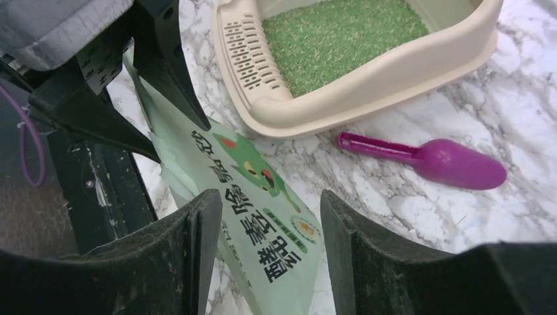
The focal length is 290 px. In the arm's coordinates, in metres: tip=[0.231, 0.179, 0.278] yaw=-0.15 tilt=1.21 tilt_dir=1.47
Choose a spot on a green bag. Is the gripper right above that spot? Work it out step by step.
Green bag: pixel (269, 237)
Spot straight below the gripper: (300, 235)
Gap right in the picture ≈ -0.014 m
Gap up in the picture ≈ -0.015 m
Picture right, in the arm's axes = (cos(yaw), sin(yaw)) = (cos(-0.15), sin(-0.15)) = (0.989, -0.149)
Picture up, in the arm's axes = (-sin(yaw), cos(yaw)) = (0.149, 0.989)
Move = gap right · picture right + gap up · picture up = -0.014 · (0.989, -0.149) + (-0.015) · (0.149, 0.989) = (-0.016, -0.013) m
New position = tip + move = (0.231, 0.179) + (-0.016, -0.013) = (0.215, 0.166) m
Length of the move = √((-0.016)² + (-0.013)²) = 0.021 m
Lined up (within 0.02 m)? 0.021 ≥ 0.02, so no
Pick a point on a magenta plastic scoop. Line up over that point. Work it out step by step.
Magenta plastic scoop: pixel (445, 162)
Spot straight below the gripper: (300, 235)
Gap right in the picture ≈ 0.195 m
Gap up in the picture ≈ 0.086 m
Picture right, in the arm's axes = (cos(yaw), sin(yaw)) = (cos(-0.15), sin(-0.15)) = (0.989, -0.149)
Picture up, in the arm's axes = (-sin(yaw), cos(yaw)) = (0.149, 0.989)
Move = gap right · picture right + gap up · picture up = 0.195 · (0.989, -0.149) + 0.086 · (0.149, 0.989) = (0.206, 0.056) m
New position = tip + move = (0.231, 0.179) + (0.206, 0.056) = (0.437, 0.235) m
Length of the move = √(0.206² + 0.056²) = 0.213 m
Lined up to begin with (within 0.02 m)? 0.213 ≥ 0.02, so no
